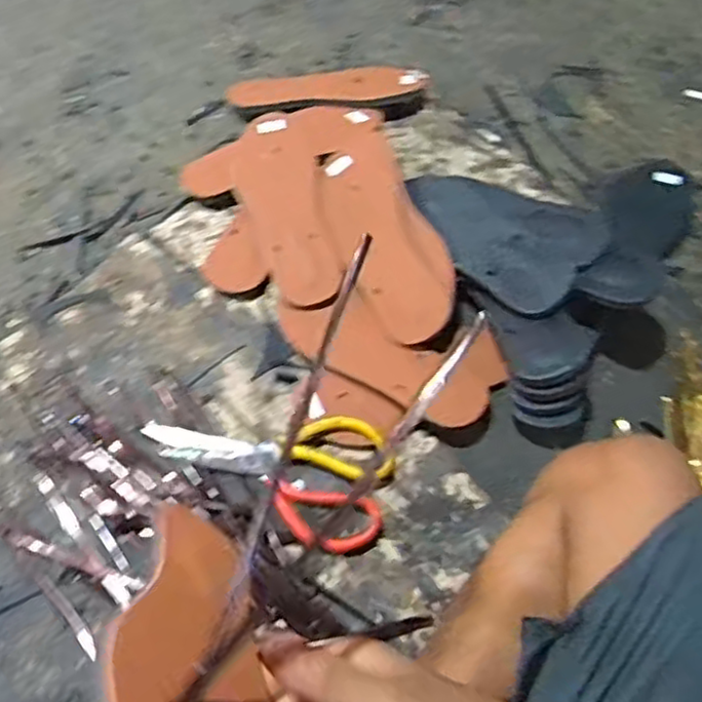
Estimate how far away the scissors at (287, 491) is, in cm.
68.8
